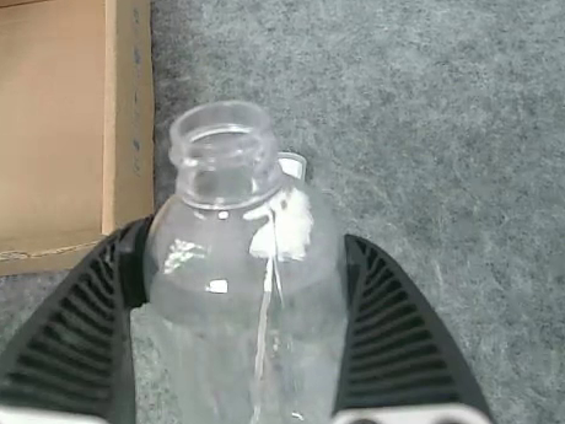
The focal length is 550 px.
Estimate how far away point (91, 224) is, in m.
0.28
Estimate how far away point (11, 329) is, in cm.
26.9
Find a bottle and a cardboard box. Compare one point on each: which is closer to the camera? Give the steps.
Bottle: at (246, 256), depth: about 11.7 cm
Cardboard box: at (49, 170), depth: about 29.1 cm
Depths: 11.7 < 29.1
Closer to the camera: bottle
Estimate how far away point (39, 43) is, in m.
0.32
